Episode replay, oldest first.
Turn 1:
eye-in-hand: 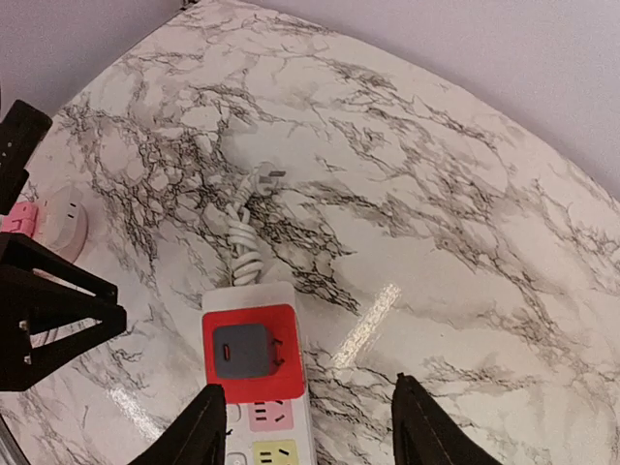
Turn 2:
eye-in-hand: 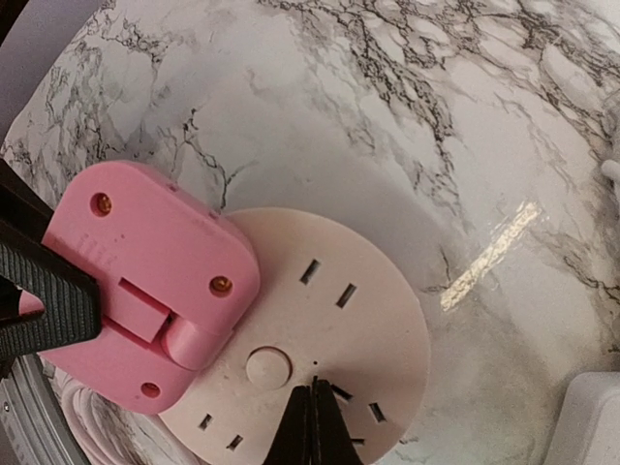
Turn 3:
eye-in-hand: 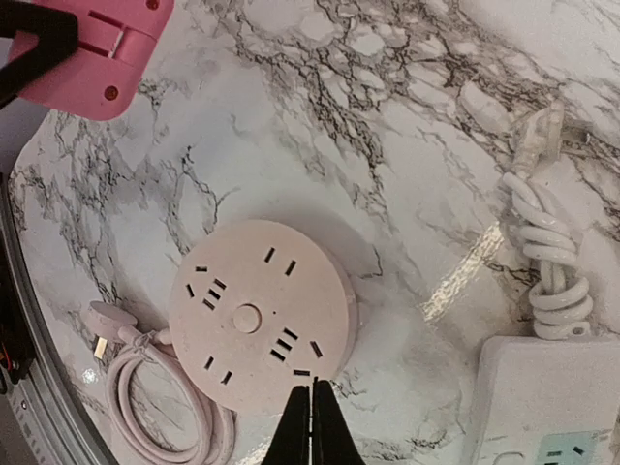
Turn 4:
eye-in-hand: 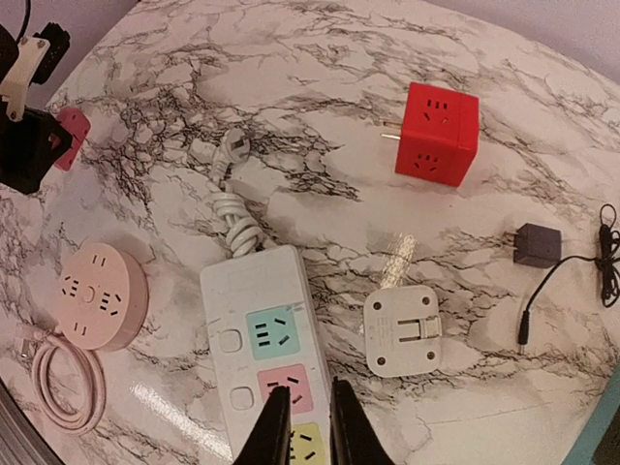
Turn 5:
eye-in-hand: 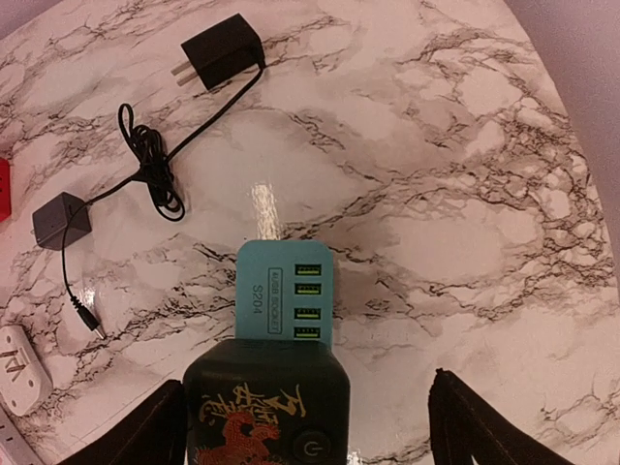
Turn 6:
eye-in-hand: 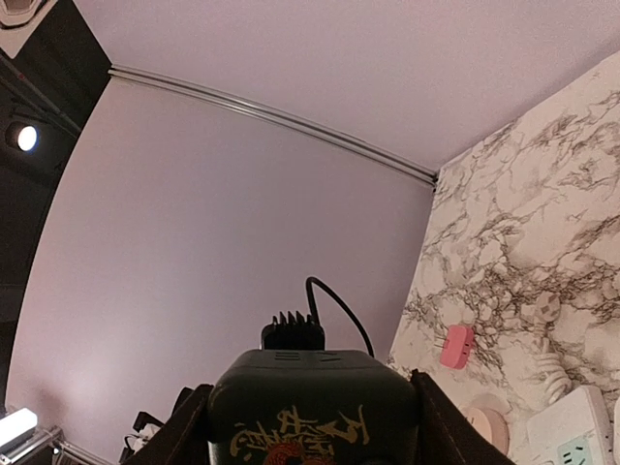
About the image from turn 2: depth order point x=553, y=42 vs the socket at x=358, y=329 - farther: Point x=553, y=42
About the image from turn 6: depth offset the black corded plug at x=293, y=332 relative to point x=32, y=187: -228 cm
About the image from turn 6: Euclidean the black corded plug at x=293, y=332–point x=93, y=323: 75 cm
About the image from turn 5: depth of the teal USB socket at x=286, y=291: 16 cm
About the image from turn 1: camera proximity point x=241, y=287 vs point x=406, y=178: Point x=241, y=287
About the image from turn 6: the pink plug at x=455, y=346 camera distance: 44 cm
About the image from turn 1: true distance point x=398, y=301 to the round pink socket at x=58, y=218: 34 cm
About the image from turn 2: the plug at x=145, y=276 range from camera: 7 cm
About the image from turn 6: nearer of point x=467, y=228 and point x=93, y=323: Point x=467, y=228
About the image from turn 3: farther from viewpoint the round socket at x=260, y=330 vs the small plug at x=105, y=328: The small plug
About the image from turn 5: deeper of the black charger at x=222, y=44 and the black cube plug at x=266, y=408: The black charger
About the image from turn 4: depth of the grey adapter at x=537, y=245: 21 cm
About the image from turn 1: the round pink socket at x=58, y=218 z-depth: 28 cm
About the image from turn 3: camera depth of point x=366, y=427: 16 cm
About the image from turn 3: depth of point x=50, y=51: 8 cm
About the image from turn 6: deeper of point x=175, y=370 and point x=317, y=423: Point x=175, y=370
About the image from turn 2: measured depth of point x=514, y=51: 12 cm
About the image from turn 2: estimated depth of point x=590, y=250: 10 cm
